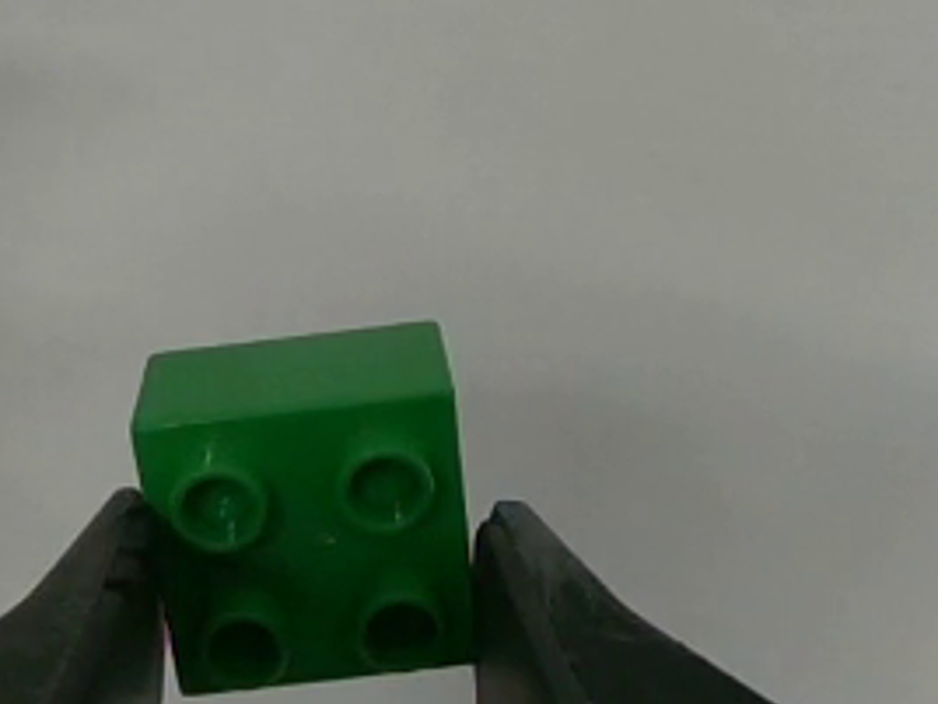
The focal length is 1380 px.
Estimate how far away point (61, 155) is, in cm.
42.9
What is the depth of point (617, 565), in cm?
34.3
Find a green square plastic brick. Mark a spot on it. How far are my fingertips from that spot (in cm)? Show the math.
Where the fingertips would meet: at (324, 530), depth ≈ 14.9 cm
Green square plastic brick: at (299, 460), depth ≈ 12.9 cm
Forward = object depth − fingertip depth = 12.9 − 14.9 = -2.0 cm
Right of the fingertips ≈ -0.2 cm
Down from the fingertips ≈ -1.0 cm
Straight-line distance = √(forward² + right² + down²) = √((-2.0)² + (-0.2)² + (-1.0)²) = 2.2 cm
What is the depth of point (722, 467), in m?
0.336
